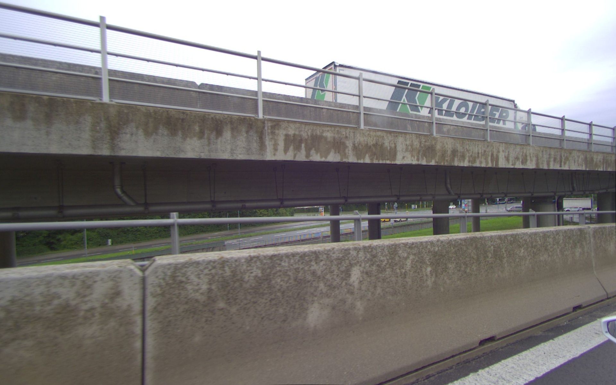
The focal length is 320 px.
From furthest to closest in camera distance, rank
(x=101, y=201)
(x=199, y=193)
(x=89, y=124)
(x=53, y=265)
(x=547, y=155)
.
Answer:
(x=53, y=265)
(x=547, y=155)
(x=199, y=193)
(x=101, y=201)
(x=89, y=124)

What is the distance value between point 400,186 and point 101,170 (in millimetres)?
9490

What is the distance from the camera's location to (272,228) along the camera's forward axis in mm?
75402

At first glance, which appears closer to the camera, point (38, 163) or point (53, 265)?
point (38, 163)

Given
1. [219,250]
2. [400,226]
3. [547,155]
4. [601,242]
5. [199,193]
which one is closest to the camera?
[601,242]

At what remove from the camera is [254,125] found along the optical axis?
17.3 ft

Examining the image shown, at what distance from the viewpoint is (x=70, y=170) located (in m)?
6.75

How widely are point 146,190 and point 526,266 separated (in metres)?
7.63

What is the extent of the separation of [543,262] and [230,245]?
54184 mm

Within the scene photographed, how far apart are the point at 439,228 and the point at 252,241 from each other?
38.8 m

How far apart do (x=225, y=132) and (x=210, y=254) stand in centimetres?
5118

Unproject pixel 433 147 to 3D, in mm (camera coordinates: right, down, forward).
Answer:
(2990, -1101, 7644)

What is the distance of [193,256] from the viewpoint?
51163 mm

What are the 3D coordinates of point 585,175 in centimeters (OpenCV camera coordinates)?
(1707, -118, 1963)

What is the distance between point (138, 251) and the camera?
46897 millimetres

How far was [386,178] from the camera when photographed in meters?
11.5

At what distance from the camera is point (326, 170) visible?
10068mm

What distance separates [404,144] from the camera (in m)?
7.12

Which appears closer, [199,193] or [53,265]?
[199,193]

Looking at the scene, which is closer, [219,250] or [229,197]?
[229,197]

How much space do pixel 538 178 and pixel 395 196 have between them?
1212 cm

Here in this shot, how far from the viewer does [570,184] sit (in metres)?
16.0

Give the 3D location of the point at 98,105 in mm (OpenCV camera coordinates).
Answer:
(-2842, -1149, 4229)
